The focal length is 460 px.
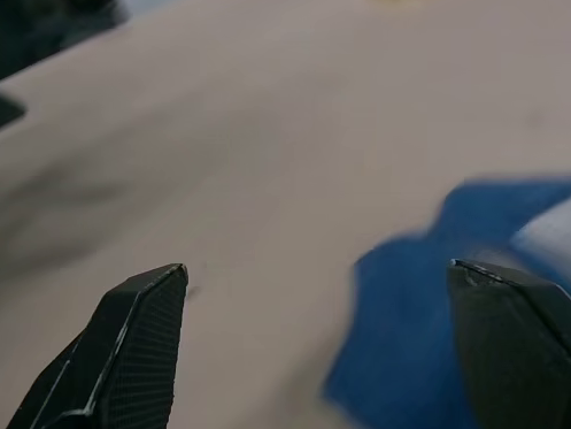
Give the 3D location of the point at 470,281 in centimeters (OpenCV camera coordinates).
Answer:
(3.7, 1.3, 9.1)

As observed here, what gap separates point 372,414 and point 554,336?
10.2 centimetres

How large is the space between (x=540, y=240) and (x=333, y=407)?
0.349ft

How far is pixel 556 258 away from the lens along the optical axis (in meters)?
0.176

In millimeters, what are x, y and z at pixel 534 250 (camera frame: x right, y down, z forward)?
(101, 15, 184)

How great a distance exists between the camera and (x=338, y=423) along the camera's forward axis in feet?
0.508

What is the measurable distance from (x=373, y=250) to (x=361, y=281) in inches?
0.64

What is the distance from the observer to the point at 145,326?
0.073m

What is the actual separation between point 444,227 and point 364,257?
4.3cm

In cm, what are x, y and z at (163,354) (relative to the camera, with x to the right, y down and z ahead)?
(-2.3, 2.6, 8.3)

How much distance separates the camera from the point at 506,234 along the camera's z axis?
20.0 cm

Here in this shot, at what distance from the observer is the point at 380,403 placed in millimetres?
155

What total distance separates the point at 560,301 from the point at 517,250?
129 millimetres

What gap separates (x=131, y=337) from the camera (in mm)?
68

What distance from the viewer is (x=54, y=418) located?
0.184 ft

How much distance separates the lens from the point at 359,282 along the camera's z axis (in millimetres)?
195

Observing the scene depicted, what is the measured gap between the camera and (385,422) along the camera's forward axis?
15.1cm
